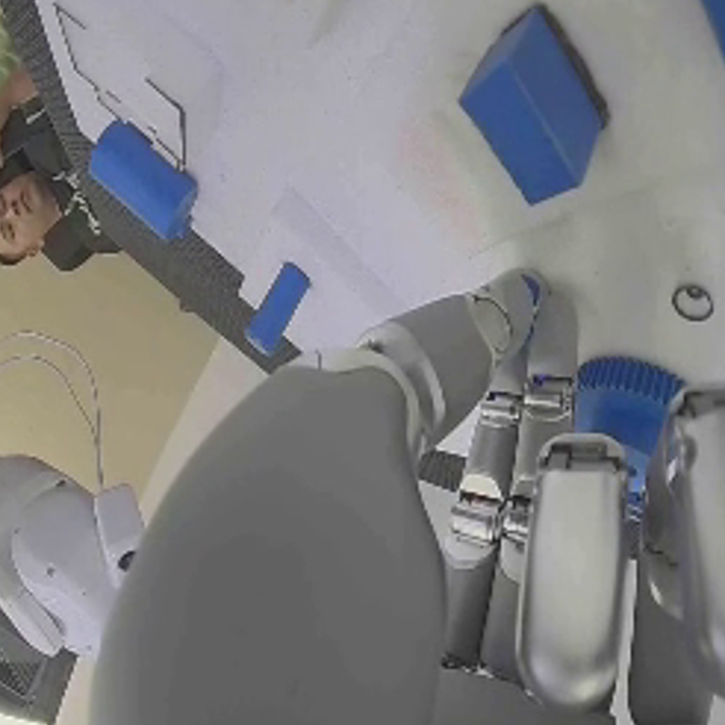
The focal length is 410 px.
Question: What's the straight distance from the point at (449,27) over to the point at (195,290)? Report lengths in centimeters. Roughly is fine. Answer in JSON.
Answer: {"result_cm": 50}

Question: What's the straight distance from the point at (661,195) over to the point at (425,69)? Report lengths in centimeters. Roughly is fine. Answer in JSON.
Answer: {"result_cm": 6}

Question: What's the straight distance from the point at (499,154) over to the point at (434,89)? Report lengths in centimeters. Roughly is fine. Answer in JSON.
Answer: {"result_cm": 3}

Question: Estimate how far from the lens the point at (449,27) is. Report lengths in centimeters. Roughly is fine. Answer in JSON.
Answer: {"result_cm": 7}

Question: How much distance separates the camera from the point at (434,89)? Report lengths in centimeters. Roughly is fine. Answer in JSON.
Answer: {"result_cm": 9}

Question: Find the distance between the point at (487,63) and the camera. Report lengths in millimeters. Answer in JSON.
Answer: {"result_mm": 61}

